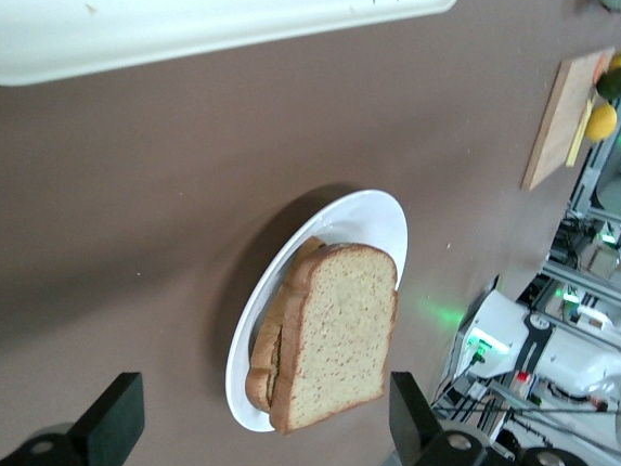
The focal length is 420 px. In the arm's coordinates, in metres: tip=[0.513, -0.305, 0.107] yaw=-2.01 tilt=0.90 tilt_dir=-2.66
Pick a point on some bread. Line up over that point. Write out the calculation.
Bread: at (339, 315)
Spot straight below the gripper: (131, 261)
Gap right in the picture ≈ 0.121 m
Gap up in the picture ≈ -0.095 m
Picture right, in the arm's axes = (cos(yaw), sin(yaw)) = (cos(-2.01), sin(-2.01)) = (-0.425, -0.905)
Picture up, in the arm's axes = (-sin(yaw), cos(yaw)) = (0.905, -0.425)
Move = gap right × picture right + gap up × picture up = 0.121 × (-0.425, -0.905) + (-0.095) × (0.905, -0.425) = (-0.137, -0.069) m
Goal = tip + move = (0.513, -0.305) + (-0.137, -0.069) = (0.376, -0.374) m
Length of the move = √((-0.137)² + (-0.069)²) = 0.153 m
Already lined up (within 0.02 m)? 0.153 ≥ 0.02, so no
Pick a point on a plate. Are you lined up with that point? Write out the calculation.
Plate: at (366, 217)
Spot straight below the gripper: (131, 261)
Gap right in the picture ≈ 0.188 m
Gap up in the picture ≈ -0.050 m, ignoring height (the point only appears above the landing spot because of the viewpoint)
Picture right, in the arm's axes = (cos(yaw), sin(yaw)) = (cos(-2.01), sin(-2.01)) = (-0.425, -0.905)
Picture up, in the arm's axes = (-sin(yaw), cos(yaw)) = (0.905, -0.425)
Move = gap right × picture right + gap up × picture up = 0.188 × (-0.425, -0.905) + (-0.050) × (0.905, -0.425) = (-0.125, -0.149) m
Goal = tip + move = (0.513, -0.305) + (-0.125, -0.149) = (0.388, -0.454) m
Length of the move = √((-0.125)² + (-0.149)²) = 0.194 m
Lined up (within 0.02 m)? 0.194 ≥ 0.02, so no
